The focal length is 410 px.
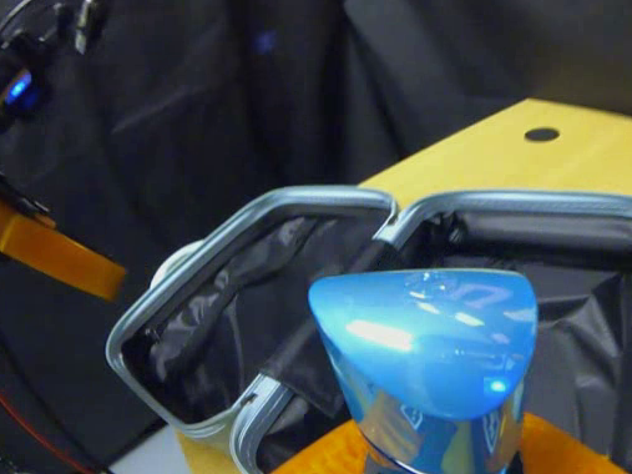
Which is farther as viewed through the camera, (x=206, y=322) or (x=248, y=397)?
(x=206, y=322)

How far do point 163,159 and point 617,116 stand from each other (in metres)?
0.855

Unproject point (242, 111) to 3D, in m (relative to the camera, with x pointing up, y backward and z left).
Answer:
(0.292, -0.798, 0.170)

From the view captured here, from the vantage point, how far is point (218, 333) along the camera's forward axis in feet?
1.221

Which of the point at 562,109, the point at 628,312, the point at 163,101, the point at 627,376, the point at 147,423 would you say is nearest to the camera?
the point at 627,376

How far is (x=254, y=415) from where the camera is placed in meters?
0.223

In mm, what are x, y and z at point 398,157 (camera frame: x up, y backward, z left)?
(224, -952, -197)

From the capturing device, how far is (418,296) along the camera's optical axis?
0.244 feet

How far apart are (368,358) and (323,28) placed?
0.878 metres

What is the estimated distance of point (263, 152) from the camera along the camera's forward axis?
2.836ft

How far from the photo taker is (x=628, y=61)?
36.6cm

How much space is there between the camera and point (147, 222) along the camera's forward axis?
835 mm

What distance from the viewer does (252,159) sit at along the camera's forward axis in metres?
0.857

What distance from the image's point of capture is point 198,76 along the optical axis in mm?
738

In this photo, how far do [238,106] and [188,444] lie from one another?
700mm

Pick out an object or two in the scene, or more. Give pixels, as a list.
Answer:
- blue-capped clear bottle (429, 399)

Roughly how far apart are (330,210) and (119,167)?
566mm

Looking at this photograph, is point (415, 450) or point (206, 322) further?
point (206, 322)
